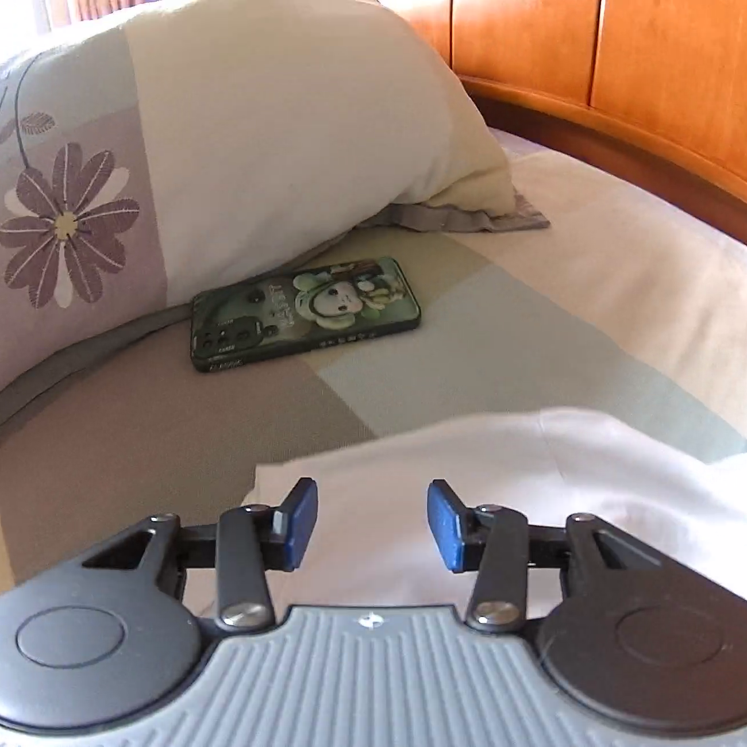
real length of the phone at (277, 315)? About 15.9 centimetres.
